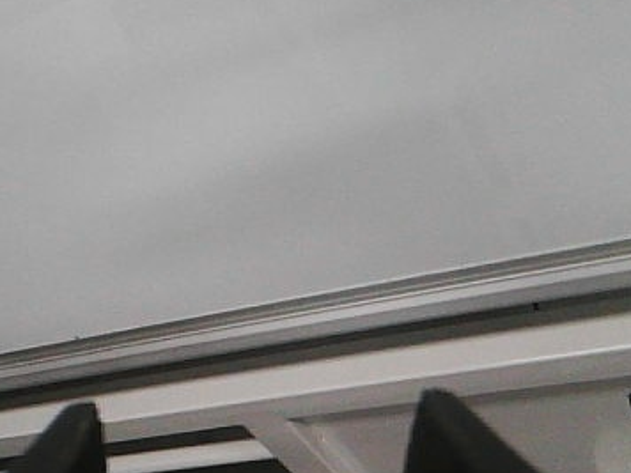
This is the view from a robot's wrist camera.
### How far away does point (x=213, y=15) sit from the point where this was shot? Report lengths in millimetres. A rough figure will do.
216

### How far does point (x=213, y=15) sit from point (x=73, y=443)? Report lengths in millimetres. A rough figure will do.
144

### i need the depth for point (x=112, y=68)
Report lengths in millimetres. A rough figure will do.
230

